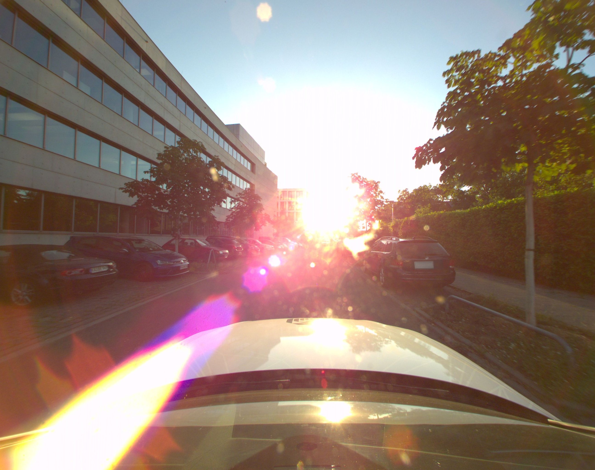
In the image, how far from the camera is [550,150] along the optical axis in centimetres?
330

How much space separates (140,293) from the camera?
596 centimetres

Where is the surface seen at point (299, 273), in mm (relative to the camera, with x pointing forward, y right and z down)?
(9368, -81, 1661)

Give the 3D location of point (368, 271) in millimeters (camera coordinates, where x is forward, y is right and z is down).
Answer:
(8980, 2696, 1498)

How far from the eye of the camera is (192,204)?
1038 centimetres

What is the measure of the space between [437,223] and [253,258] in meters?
11.9

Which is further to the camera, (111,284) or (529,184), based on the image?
(111,284)

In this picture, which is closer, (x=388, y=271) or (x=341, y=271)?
(x=388, y=271)

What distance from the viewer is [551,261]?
5.97m

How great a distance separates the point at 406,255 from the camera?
576 centimetres

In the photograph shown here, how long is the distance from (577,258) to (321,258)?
12.7m

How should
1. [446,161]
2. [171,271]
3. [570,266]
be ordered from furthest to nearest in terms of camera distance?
1. [171,271]
2. [570,266]
3. [446,161]

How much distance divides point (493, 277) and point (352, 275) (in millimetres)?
4713

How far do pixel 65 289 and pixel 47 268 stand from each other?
1.84 ft

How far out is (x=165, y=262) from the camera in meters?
7.65

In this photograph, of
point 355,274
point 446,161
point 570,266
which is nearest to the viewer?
point 446,161

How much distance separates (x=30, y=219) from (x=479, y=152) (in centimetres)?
3548

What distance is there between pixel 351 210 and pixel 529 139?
32.3 feet

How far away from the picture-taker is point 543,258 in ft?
20.2

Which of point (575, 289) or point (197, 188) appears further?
point (197, 188)

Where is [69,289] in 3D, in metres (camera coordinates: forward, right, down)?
(4.82, -5.02, 1.20)

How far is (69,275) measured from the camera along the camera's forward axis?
4817mm

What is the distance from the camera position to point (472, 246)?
349 inches
